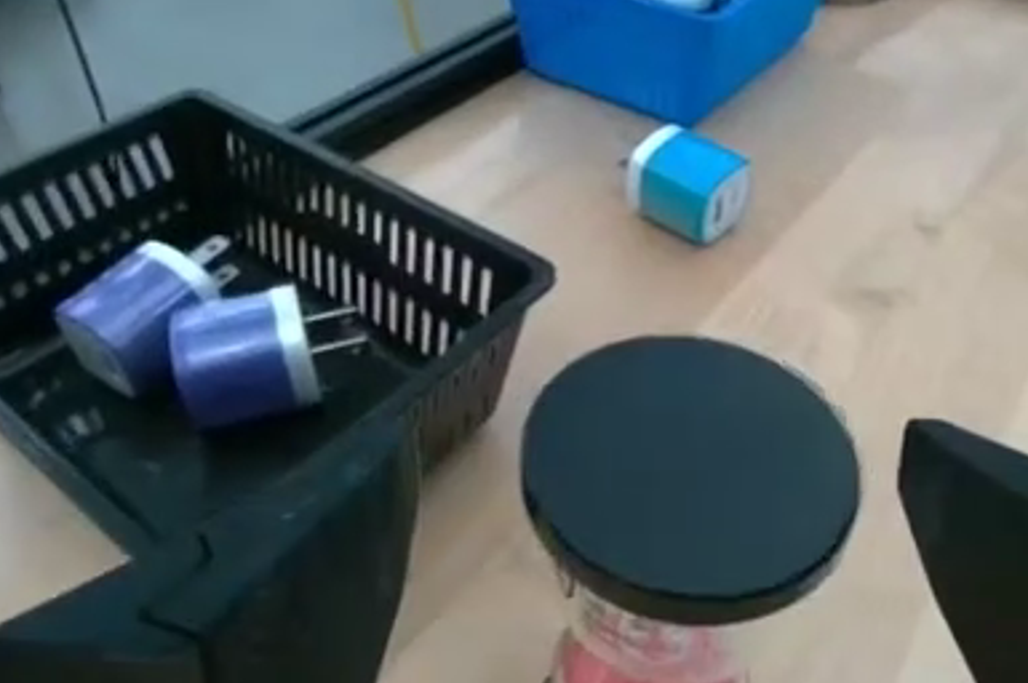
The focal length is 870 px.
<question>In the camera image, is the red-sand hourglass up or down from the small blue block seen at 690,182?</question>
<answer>down</answer>
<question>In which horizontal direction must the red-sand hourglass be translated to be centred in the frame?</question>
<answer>left</answer>
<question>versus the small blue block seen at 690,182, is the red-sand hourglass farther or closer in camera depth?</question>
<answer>closer</answer>
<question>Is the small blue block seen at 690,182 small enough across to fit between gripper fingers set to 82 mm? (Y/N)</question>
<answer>Y</answer>
